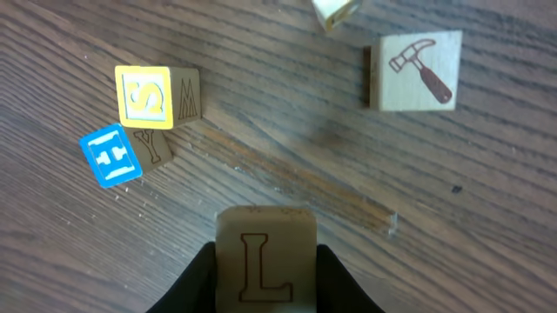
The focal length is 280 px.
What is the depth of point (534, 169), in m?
0.139
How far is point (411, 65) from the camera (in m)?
0.112
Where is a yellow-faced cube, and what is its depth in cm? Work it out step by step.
Position in the image: (157, 89)
Edges: (118, 96), (199, 98)
Apparent size = sqrt((199 - 118)^2 + (98 - 96)^2) = 81 px
Physical size ≈ 4.1 cm
Distance from the camera = focal length * physical size / apparent size = 280 * 4.1 / 81 = 14.2 cm
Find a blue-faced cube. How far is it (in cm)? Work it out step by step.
Position in the image: (124, 151)
Edges: (114, 124), (137, 176)
Apparent size = sqrt((137 - 114)^2 + (176 - 124)^2) = 57 px
Physical size ≈ 3.0 cm
Distance from the camera = focal length * physical size / apparent size = 280 * 3.0 / 57 = 14.7 cm
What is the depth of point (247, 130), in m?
0.164
